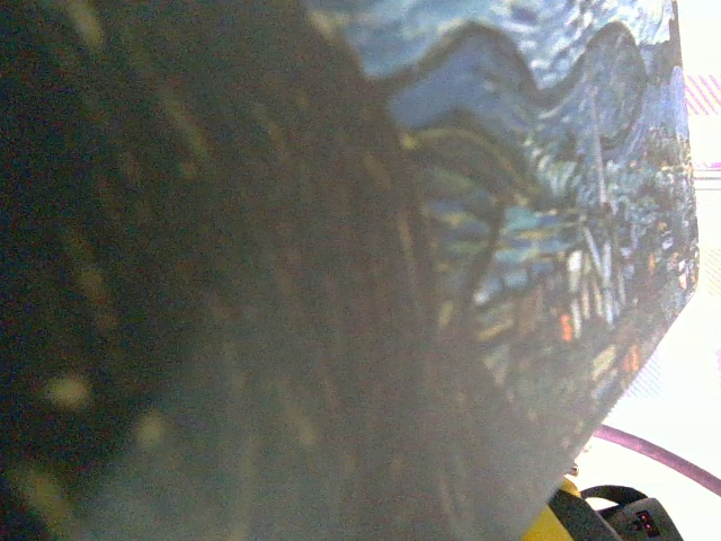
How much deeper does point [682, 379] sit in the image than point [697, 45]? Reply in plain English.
The gap is 20.8 cm.
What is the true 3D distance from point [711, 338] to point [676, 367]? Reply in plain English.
Approximately 7.5 cm.
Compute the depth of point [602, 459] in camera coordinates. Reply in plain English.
Point [602, 459] sits about 71.0 cm away.
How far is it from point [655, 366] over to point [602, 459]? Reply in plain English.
The distance is about 17.7 cm.
